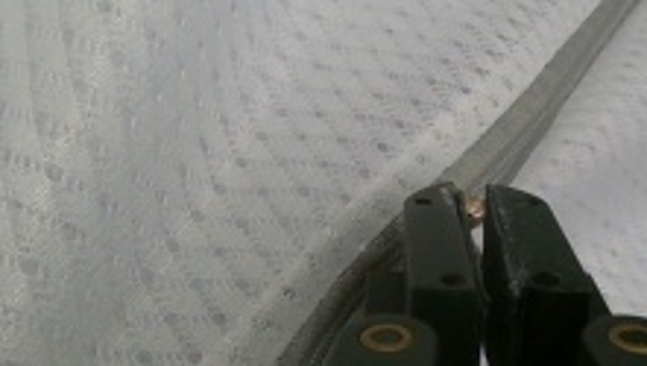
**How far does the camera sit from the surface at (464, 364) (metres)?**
0.078 metres

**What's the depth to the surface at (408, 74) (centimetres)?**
14.4 centimetres

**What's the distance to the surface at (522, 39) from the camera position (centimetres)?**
16.1 centimetres

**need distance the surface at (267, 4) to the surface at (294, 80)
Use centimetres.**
1.7 centimetres

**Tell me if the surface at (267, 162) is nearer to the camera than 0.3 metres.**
yes

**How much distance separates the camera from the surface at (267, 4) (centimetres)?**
13.6 centimetres

